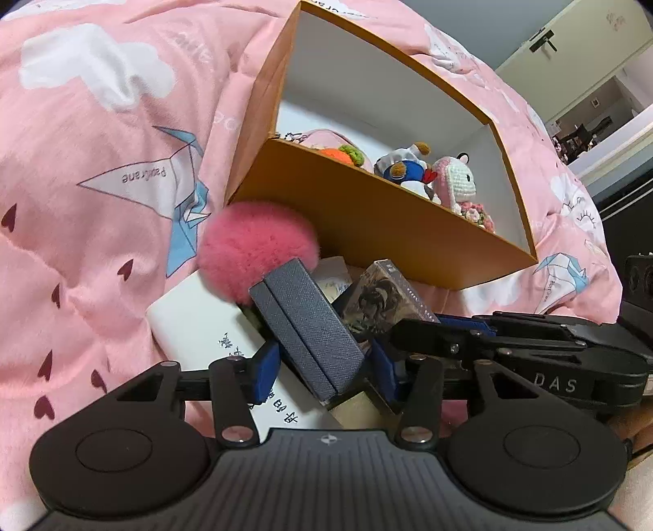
Now determine: the point at (330,149) or the point at (116,107), which is farther from the camera? The point at (330,149).
If I drew a straight line from the point at (314,99) to the point at (150,155), how long would it be? Round it. ~23 centimeters.
the depth at the point at (150,155)? Round it. ~17 centimeters.
Please tell me whether the point at (314,99) or the point at (508,101) is farther from the camera. The point at (508,101).
Tell me how far into the scene the point at (301,418) sits, measured from the camera. Round it. ~17 centimeters.
